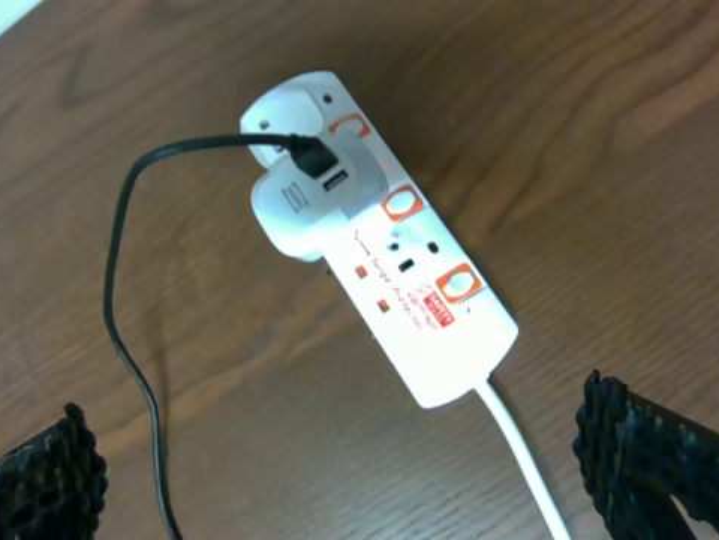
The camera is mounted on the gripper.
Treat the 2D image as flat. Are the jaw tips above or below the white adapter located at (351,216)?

below

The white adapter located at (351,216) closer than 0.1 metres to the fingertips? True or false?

false

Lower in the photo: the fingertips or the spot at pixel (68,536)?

the spot at pixel (68,536)

